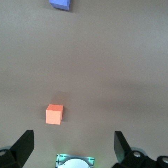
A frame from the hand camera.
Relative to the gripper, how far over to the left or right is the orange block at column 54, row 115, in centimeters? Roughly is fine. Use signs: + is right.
-11

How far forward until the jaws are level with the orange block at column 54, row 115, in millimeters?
386

